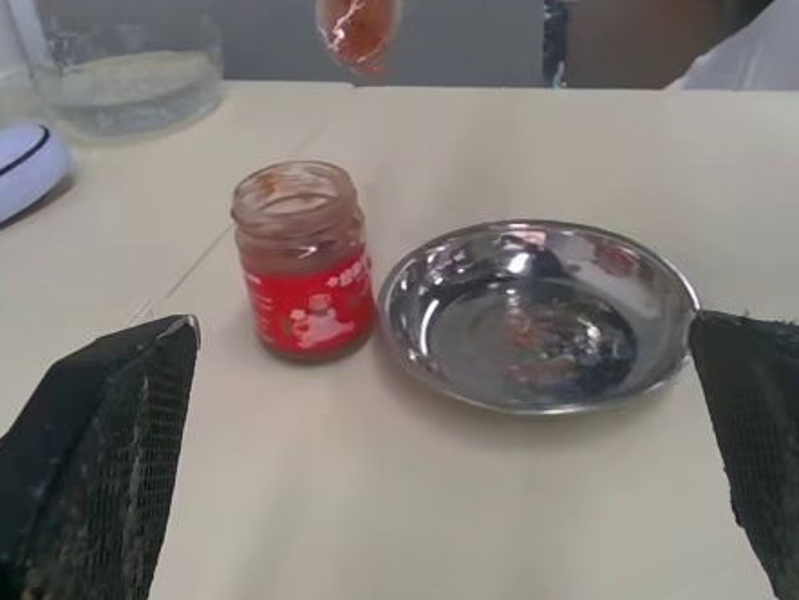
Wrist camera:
With the camera at the origin and axes x forward, y right, z up, what are the coordinates of the jam in millimeters? [299, -35, 25]
